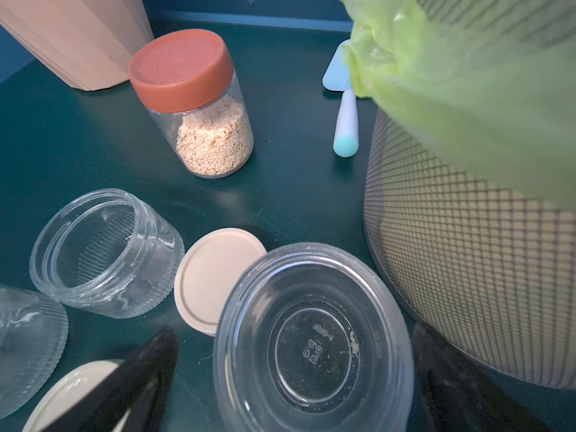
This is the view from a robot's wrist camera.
Operator: Along the gripper's forward direction, how far do the fingertips have left to the pale blue trowel?
Robot: 31.1 centimetres.
Operator: Looking at this frame, how far are the fingertips from the jar at pixel x=183, y=78?
Robot: 17.9 centimetres.
Operator: Robot, how far are your fingertips from the beige lid at pixel x=214, y=264?
Robot: 13.0 centimetres.
Operator: Exercise: find the lateral displacement from the fingertips to the pale blue trowel.
Robot: Right 6.4 centimetres.
Operator: How big a vertical shift, in the end effector's frame, aims the gripper at the pale blue trowel?
Robot: Up 8.2 centimetres.
